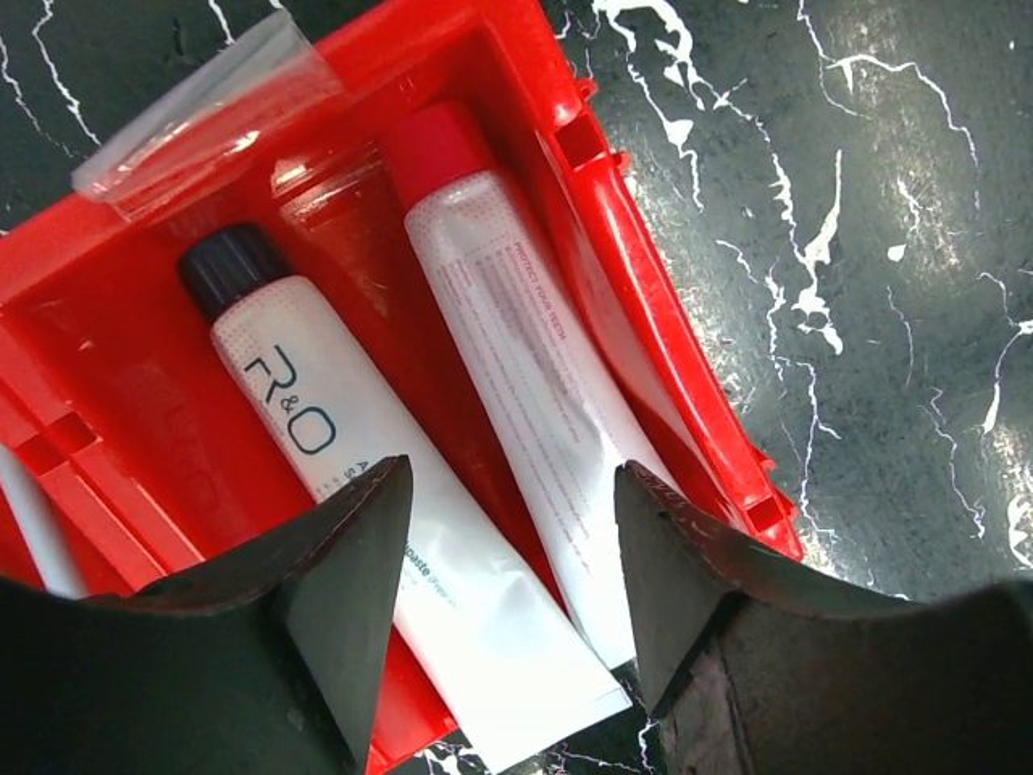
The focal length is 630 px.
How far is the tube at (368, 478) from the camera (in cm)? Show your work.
Actual size ≈ 16.9 cm
Endpoints: (194, 246), (562, 737)
Apparent size = √((562 − 194)² + (737 − 246)²) = 614 px
Depth = focal length × actual size ÷ apparent size = 630 × 16.9 ÷ 614 = 17.3 cm
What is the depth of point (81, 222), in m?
0.110
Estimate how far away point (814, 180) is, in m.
0.193
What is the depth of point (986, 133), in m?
0.191
